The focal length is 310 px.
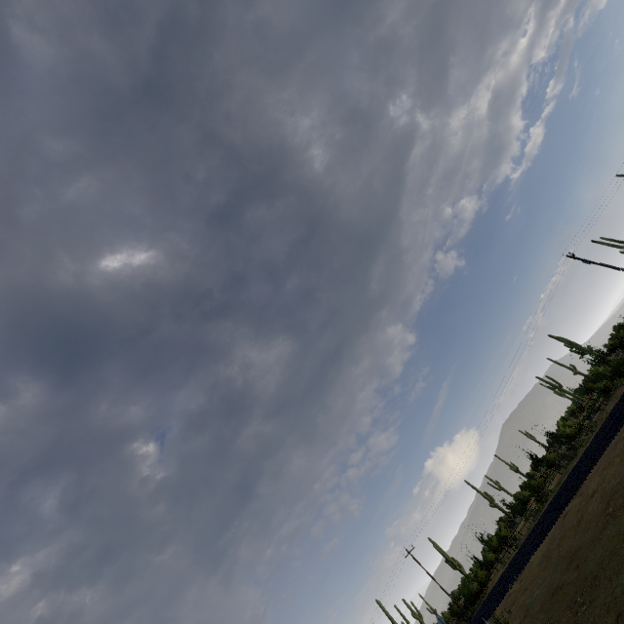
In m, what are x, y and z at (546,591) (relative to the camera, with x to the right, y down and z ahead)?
(10.89, 12.97, 14.48)

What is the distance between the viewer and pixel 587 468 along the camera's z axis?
65.4 ft

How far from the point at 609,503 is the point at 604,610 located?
5.98 metres

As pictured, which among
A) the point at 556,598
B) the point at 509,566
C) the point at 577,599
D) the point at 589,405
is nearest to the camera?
the point at 577,599

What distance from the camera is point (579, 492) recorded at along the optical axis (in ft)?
61.1

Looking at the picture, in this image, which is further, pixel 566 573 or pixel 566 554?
pixel 566 554

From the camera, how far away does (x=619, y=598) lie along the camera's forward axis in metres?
8.59

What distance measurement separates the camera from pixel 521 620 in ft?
50.8

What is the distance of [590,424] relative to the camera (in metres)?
26.8

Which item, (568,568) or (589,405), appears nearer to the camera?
(568,568)

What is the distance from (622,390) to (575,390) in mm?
50756

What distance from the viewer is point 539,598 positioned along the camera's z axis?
14852 mm

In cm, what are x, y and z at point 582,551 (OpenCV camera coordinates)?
(1139, 1008, 1313)

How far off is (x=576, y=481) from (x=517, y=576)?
769cm

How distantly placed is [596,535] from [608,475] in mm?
4221

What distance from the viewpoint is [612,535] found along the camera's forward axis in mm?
11148

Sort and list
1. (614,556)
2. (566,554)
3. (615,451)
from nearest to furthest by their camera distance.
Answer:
(614,556) → (566,554) → (615,451)

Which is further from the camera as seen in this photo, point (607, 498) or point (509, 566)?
point (509, 566)

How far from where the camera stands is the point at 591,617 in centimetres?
938

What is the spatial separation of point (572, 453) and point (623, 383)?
7.53m

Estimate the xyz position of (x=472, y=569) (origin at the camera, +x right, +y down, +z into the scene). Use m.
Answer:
(27.55, 44.30, 53.59)

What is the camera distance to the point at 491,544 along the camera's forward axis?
41.3 meters

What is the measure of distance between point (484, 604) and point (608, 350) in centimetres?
4076
